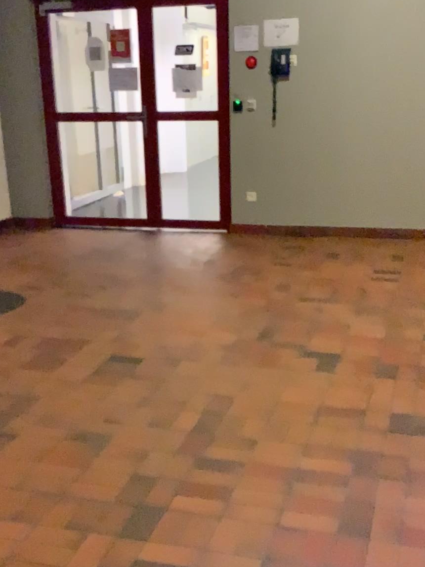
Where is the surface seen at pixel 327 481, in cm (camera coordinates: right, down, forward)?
(44, 75, 299)

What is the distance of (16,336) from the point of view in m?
4.65

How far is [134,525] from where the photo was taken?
271 centimetres

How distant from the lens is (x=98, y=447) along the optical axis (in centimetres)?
328

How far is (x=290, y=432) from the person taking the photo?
11.2ft

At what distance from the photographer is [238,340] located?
14.9ft

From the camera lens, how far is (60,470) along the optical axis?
309cm

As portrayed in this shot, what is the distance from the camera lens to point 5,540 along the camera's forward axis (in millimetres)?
2621

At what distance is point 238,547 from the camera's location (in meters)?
2.58

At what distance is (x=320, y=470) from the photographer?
3077 mm
